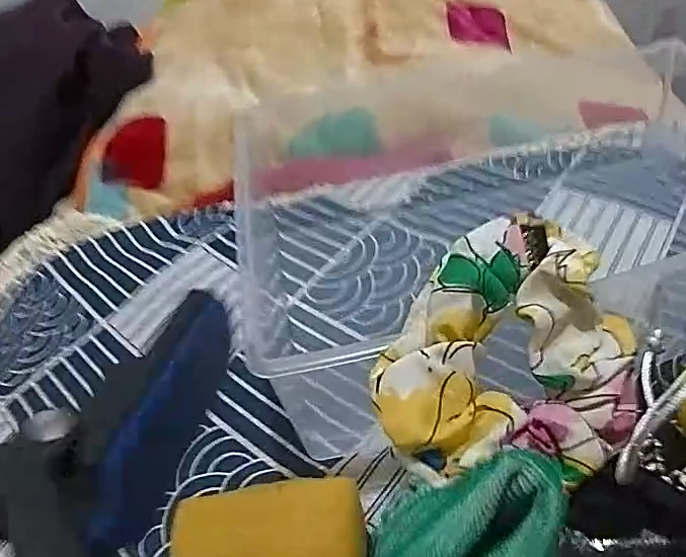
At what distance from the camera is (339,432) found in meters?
0.231

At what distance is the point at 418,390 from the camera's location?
0.175m

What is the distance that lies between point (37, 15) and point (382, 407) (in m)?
0.730

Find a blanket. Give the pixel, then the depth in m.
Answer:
[360,41], 0.730 m

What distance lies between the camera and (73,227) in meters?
0.396

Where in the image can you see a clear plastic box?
(451, 191)

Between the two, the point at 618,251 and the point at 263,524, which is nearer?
the point at 263,524

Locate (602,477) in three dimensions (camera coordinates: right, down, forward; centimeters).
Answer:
(7.3, 6.3, 16.9)

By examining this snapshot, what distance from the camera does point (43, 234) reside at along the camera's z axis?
1.299ft

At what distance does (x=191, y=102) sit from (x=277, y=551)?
0.566 meters

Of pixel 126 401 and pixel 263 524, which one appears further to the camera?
pixel 263 524

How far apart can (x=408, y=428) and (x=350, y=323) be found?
125 millimetres

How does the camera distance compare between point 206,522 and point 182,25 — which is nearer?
point 206,522

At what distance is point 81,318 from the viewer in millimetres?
319

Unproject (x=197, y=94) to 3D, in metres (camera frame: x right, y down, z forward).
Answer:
(-0.170, -0.199, 0.673)

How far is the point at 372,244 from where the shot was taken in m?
0.331

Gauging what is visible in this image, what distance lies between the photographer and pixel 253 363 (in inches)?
7.76

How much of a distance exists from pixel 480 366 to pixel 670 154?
250 millimetres

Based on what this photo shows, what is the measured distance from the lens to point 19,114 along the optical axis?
0.596 metres

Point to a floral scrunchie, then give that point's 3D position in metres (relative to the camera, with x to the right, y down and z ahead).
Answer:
(513, 345), at (0.050, 0.021, 0.182)

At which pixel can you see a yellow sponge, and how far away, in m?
(263, 537), 0.197 m
